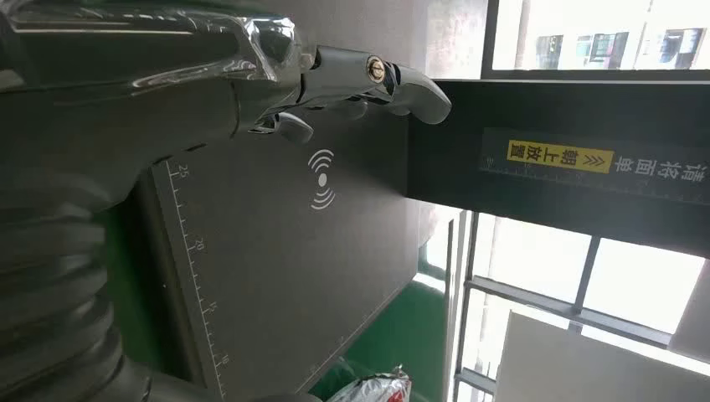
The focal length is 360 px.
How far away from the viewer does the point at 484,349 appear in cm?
411.9

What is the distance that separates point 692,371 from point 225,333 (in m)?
4.15

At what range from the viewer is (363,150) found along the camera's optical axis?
0.37m

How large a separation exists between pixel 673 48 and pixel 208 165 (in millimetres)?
3582

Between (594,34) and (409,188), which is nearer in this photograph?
(409,188)

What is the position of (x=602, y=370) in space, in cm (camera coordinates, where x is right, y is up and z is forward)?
(230.1, -155.1, 333.5)

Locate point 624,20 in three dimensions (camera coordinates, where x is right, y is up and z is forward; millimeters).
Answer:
(2039, 1389, 2717)

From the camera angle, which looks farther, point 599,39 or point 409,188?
point 599,39

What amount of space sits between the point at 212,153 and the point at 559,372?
169.79 inches

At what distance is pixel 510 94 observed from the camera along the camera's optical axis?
36.7 cm

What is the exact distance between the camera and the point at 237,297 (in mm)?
259

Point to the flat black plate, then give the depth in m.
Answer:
(277, 269), 0.293 m

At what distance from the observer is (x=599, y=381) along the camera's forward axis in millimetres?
3368

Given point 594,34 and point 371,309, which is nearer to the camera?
point 371,309

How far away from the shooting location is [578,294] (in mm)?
3316

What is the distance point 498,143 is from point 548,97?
64mm

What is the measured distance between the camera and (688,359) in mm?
2956

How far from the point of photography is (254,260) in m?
0.27
